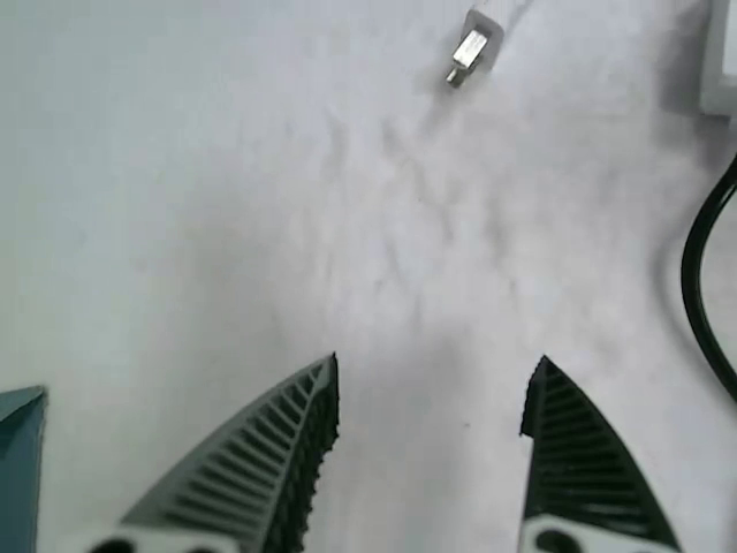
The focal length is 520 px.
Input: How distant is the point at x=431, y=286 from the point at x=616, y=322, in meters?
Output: ~0.049 m
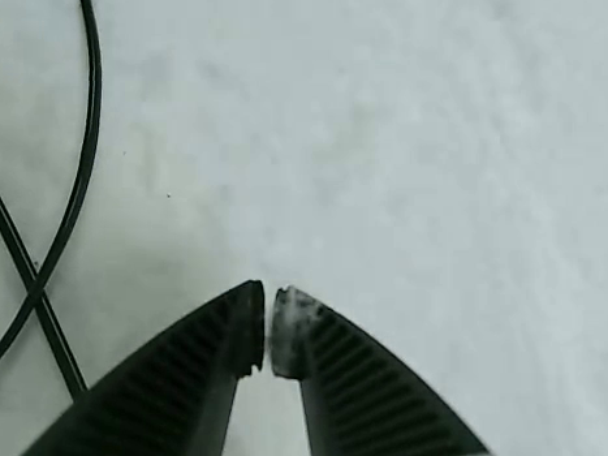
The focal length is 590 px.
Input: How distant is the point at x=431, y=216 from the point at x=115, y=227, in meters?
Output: ~0.097 m
